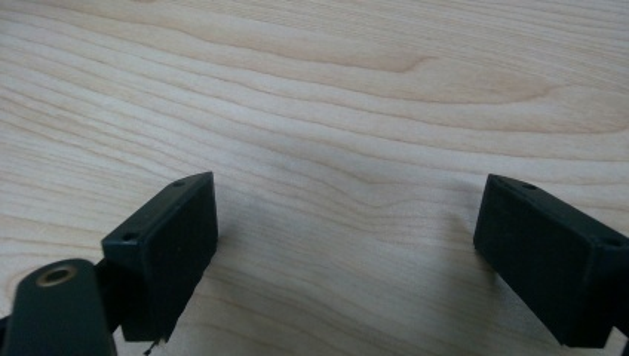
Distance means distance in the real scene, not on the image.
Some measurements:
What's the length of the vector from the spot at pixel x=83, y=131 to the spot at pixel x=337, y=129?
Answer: That's roughly 9.9 centimeters.
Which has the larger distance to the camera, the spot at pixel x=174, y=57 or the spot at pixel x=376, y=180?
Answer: the spot at pixel x=174, y=57
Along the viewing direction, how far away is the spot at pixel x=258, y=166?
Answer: Its depth is about 11.7 centimeters.
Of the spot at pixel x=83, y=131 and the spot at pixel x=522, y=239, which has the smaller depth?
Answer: The spot at pixel x=522, y=239 is in front.
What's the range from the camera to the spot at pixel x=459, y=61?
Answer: That's 13.9 centimeters.
